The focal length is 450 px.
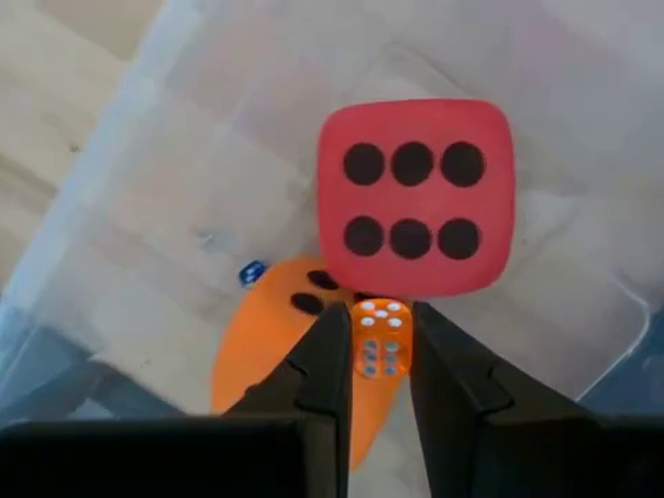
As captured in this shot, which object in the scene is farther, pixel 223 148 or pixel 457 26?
pixel 223 148

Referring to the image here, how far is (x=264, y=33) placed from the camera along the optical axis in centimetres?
25.5

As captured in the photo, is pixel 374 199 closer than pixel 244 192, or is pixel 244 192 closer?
pixel 374 199

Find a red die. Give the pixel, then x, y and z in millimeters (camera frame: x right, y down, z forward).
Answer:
[414, 197], at (32, -20, 176)

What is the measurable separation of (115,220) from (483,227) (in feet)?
0.758

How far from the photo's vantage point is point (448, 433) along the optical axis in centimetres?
7.3

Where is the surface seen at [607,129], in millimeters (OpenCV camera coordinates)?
(147, -64, 236)

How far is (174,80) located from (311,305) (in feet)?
0.547

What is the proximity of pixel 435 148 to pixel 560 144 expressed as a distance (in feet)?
0.363

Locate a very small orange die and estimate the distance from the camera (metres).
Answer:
(382,339), 0.101 metres

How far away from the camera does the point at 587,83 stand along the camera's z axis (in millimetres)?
233

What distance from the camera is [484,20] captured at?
0.235 metres

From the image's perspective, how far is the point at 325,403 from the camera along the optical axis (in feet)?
0.203

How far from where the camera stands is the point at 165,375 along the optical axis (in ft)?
1.013

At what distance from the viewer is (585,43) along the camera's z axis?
0.754ft

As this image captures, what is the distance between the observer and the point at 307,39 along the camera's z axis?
0.251m

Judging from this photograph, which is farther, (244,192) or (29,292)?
(29,292)

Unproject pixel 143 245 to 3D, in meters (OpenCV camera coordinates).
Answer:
(-0.122, -0.002, 0.292)

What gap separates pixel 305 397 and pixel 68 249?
295 millimetres
